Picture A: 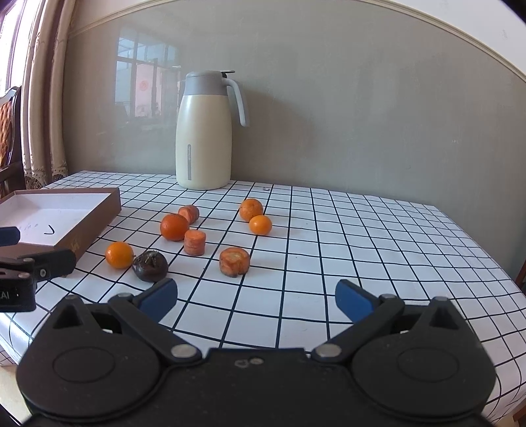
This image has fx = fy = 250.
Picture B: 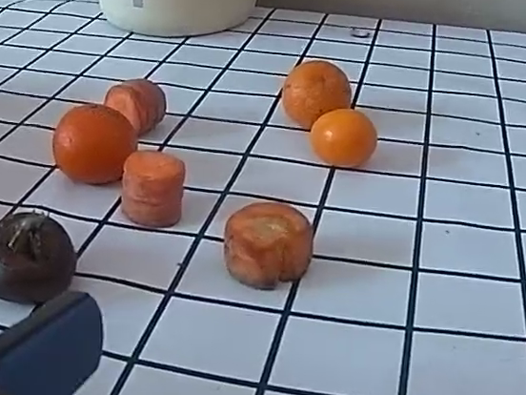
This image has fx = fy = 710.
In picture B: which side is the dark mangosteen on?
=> left
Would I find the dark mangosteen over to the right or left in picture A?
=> left
